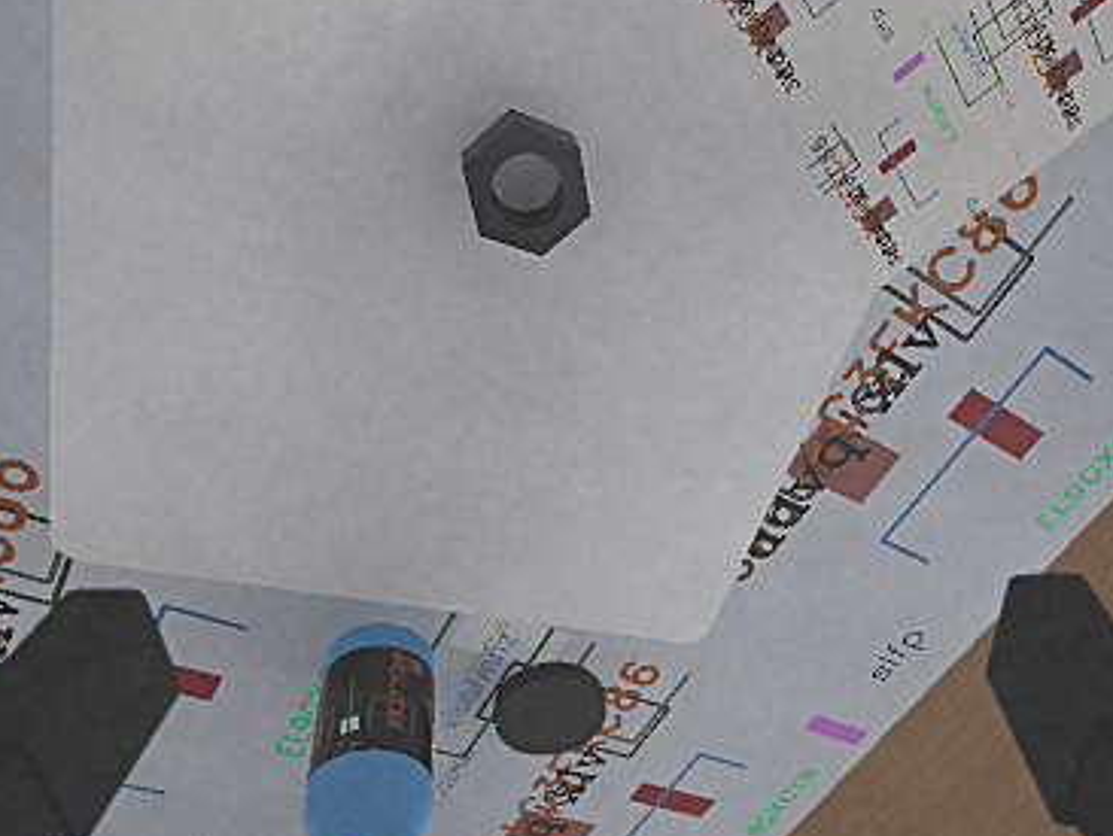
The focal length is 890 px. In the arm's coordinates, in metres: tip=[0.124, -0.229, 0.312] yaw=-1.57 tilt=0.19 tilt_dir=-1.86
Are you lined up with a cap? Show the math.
Cap: pixel (548, 709)
Where the gripper would land: (496, 167)
Offset right in the image: about -0.005 m (as if seen from straight overhead; perspective puts the point's pixel right of the landing spot)
Offset up in the image: about -0.259 m
Image right, in the arm's axes = (cos(yaw), sin(yaw)) = (cos(-1.57), sin(-1.57)) = (0.001, -1.000)
Image up, in the arm's axes = (-sin(yaw), cos(yaw)) = (1.000, 0.001)
Move = offset right * image right + offset up * image up = -0.005 * (0.001, -1.000) + (-0.259) * (1.000, 0.001) = (-0.259, 0.005) m
New position = tip + move = (0.124, -0.229) + (-0.259, 0.005) = (-0.135, -0.224) m
Length of the move = sqrt((-0.259)^2 + 0.005^2) = 0.259 m
Lined up (within 0.02 m)? 0.259 >= 0.02, so no
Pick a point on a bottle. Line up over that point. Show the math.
Bottle: pixel (369, 770)
Where the gripper would land: (496, 167)
Offset right in the image: about -0.076 m
Offset up in the image: about -0.198 m
Image right, in the arm's axes = (cos(yaw), sin(yaw)) = (cos(-1.57), sin(-1.57)) = (0.001, -1.000)
Image up, in the arm's axes = (-sin(yaw), cos(yaw)) = (1.000, 0.001)
Move = offset right * image right + offset up * image up = -0.076 * (0.001, -1.000) + (-0.198) * (1.000, 0.001) = (-0.198, 0.076) m
New position = tip + move = (0.124, -0.229) + (-0.198, 0.076) = (-0.074, -0.153) m
Length of the move = sqrt((-0.198)^2 + 0.076^2) = 0.212 m
Already lined up (within 0.02 m)? 0.212 >= 0.02, so no
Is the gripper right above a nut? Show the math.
Nut: pixel (545, 217)
Where the gripper would land: (496, 167)
Offset right in the image: about 0.014 m
Offset up in the image: about -0.015 m
Image right, in the arm's axes = (cos(yaw), sin(yaw)) = (cos(-1.57), sin(-1.57)) = (0.001, -1.000)
Image up, in the arm's axes = (-sin(yaw), cos(yaw)) = (1.000, 0.001)
Move = offset right * image right + offset up * image up = 0.014 * (0.001, -1.000) + (-0.015) * (1.000, 0.001) = (-0.015, -0.014) m
New position = tip + move = (0.124, -0.229) + (-0.015, -0.014) = (0.109, -0.243) m
Length of the move = sqrt((-0.015)^2 + (-0.014)^2) = 0.021 m
Lined up (within 0.02 m)? 0.021 >= 0.02, so no
